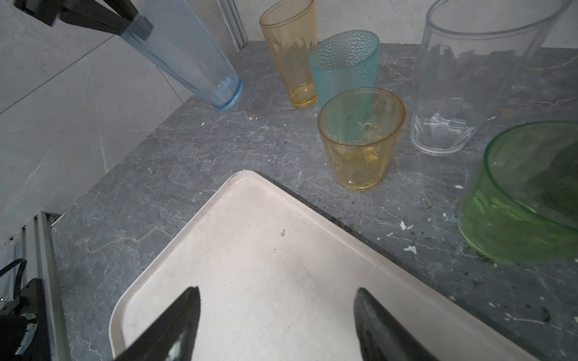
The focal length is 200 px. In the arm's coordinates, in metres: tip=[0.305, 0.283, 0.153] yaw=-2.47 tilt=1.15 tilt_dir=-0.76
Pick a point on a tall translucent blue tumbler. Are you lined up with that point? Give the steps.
Tall translucent blue tumbler: pixel (177, 44)
Spot straight below the gripper: (316, 322)
Error right in the image ≈ -0.099 m
Error up in the image ≈ 0.235 m
Image right, in the arm's axes = (cos(yaw), sin(yaw)) = (cos(-2.47), sin(-2.47)) = (-0.783, -0.622)
Image up, in the arm's axes = (-sin(yaw), cos(yaw)) = (0.622, -0.783)
Move = error right × image right + error up × image up = -0.099 × (-0.783, -0.622) + 0.235 × (0.622, -0.783) = (0.224, -0.122) m
New position = tip + move = (0.305, 0.283) + (0.224, -0.122) = (0.529, 0.161) m
Length of the move = √(0.224² + (-0.122)²) = 0.255 m
Lined up (within 0.02 m)? 0.255 ≥ 0.02, so no
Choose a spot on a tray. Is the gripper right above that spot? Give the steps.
Tray: pixel (278, 268)
Spot straight below the gripper: (316, 322)
Error right in the image ≈ -0.039 m
Error up in the image ≈ 0.051 m
Image right, in the arm's axes = (cos(yaw), sin(yaw)) = (cos(-2.47), sin(-2.47)) = (-0.783, -0.622)
Image up, in the arm's axes = (-sin(yaw), cos(yaw)) = (0.622, -0.783)
Move = error right × image right + error up × image up = -0.039 × (-0.783, -0.622) + 0.051 × (0.622, -0.783) = (0.062, -0.016) m
New position = tip + move = (0.305, 0.283) + (0.062, -0.016) = (0.367, 0.267) m
Length of the move = √(0.062² + (-0.016)²) = 0.064 m
Lined up (within 0.02 m)? 0.064 ≥ 0.02, so no
